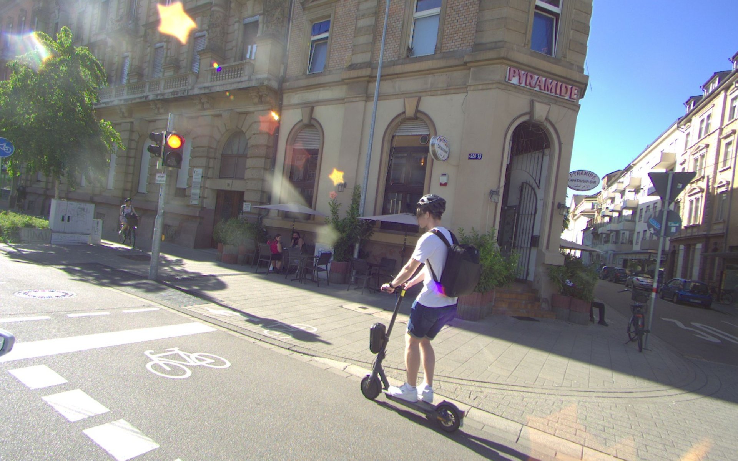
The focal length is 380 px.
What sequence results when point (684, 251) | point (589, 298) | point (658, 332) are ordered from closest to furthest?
point (589, 298)
point (658, 332)
point (684, 251)

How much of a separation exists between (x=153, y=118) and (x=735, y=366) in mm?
22254

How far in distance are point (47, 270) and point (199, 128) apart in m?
9.42

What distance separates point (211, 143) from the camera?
1593cm

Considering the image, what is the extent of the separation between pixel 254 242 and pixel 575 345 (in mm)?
9330

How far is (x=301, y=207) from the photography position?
12754 millimetres

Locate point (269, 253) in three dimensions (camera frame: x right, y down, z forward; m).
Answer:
(-2.94, 0.36, 11.00)

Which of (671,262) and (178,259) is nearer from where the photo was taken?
(178,259)

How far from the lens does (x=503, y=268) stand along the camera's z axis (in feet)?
29.9

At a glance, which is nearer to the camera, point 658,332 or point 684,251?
point 658,332

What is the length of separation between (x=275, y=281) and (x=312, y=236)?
3.03 m

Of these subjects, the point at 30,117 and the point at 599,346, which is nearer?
the point at 599,346

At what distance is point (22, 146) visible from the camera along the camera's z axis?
12281mm

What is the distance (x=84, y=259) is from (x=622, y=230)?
58.0 m

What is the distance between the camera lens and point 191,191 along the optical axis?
16293 millimetres

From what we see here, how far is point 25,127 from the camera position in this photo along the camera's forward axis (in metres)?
13.0

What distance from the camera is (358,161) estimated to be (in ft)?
39.2

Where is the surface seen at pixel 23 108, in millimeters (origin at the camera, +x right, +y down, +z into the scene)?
(-12211, -4463, 13326)

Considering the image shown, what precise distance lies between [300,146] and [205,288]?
691 centimetres

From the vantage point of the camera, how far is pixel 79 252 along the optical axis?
11.4 meters

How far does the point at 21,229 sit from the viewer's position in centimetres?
1211

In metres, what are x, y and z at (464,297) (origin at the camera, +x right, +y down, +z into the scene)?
(0.75, 0.44, 3.05)

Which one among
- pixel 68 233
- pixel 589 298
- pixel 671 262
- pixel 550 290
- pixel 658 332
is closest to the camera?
pixel 589 298
